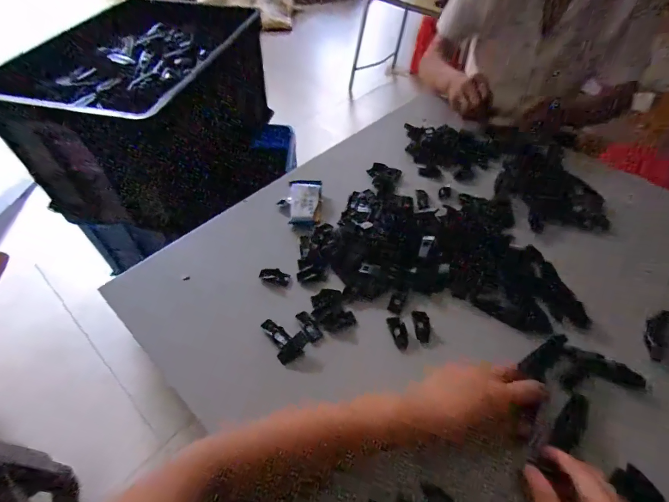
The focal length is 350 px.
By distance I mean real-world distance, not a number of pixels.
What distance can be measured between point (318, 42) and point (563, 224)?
2496 millimetres

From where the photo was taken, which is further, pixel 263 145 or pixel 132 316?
pixel 263 145

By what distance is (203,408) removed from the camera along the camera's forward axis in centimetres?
43.3

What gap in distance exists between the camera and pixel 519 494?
0.299m

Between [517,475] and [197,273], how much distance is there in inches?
16.27

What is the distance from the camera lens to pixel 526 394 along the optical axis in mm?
329

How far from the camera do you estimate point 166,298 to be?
451 mm

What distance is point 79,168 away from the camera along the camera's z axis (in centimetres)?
68.8

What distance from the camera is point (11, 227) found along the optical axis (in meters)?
1.019

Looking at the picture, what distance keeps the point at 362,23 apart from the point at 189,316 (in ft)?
5.234

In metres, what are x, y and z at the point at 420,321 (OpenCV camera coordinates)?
(0.104, 0.086, 0.427)

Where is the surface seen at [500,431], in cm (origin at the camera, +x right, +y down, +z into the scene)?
(15.4, 16.7, 32.6)

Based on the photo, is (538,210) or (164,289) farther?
(538,210)

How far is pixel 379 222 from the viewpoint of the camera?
51.2cm

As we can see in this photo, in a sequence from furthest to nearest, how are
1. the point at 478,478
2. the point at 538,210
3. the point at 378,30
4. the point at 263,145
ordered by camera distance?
the point at 378,30, the point at 263,145, the point at 538,210, the point at 478,478

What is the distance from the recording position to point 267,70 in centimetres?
257.4

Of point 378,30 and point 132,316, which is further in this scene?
point 378,30

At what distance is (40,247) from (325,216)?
107.1cm

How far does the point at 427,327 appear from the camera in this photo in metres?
0.424

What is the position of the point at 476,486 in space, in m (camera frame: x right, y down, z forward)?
(0.127, 0.211, 0.315)

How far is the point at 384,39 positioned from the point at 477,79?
4.480ft

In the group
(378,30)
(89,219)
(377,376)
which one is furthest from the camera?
(378,30)

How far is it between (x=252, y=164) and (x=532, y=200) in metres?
0.729
